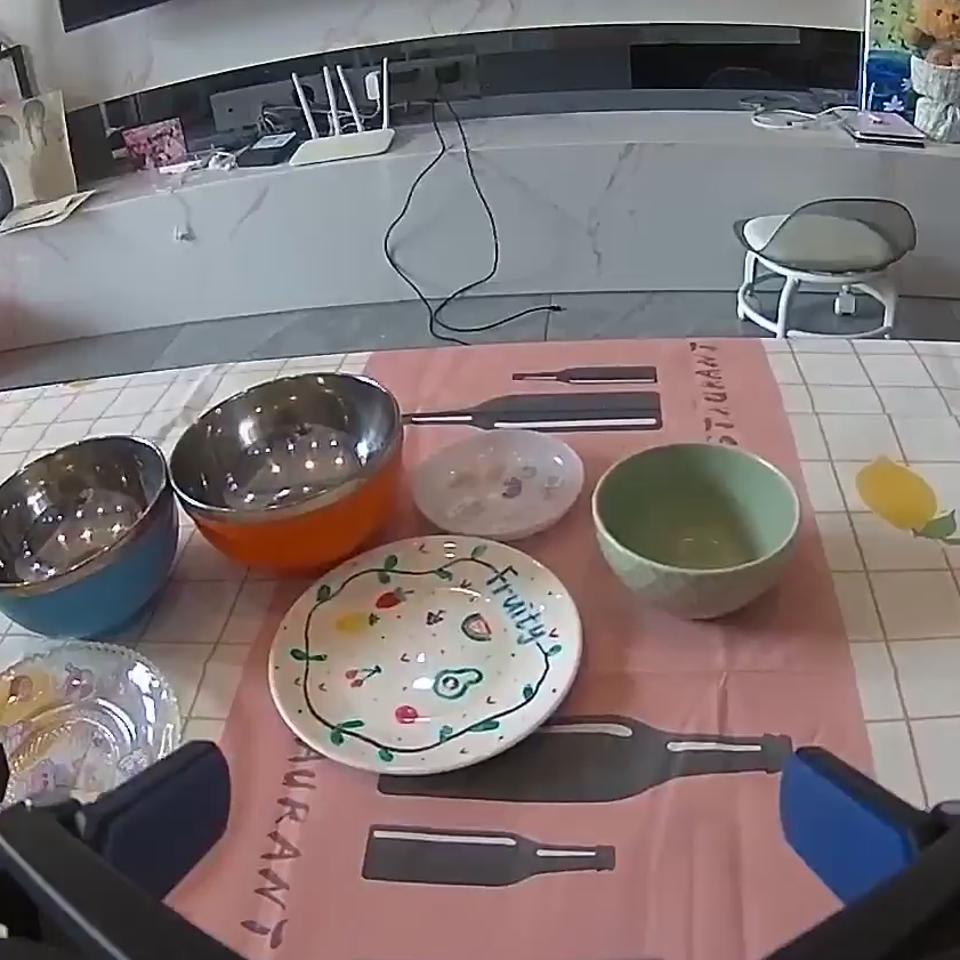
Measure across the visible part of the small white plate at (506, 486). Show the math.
Physical size ≈ 9.6 cm
Edge pixels: (414, 494), (583, 478)
Apparent size = √((583 - 414)² + (494 - 478)²) = 170 px
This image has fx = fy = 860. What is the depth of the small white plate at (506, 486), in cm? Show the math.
Distance = focal length × physical size / apparent size = 860 × 9.6 / 170 = 48.6 cm
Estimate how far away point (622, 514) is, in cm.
40.5
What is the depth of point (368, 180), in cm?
143.3
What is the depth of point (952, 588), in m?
0.39
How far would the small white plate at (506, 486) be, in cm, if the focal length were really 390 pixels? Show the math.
Distance = focal length × physical size / apparent size = 390 × 9.6 / 170 = 22.0 cm
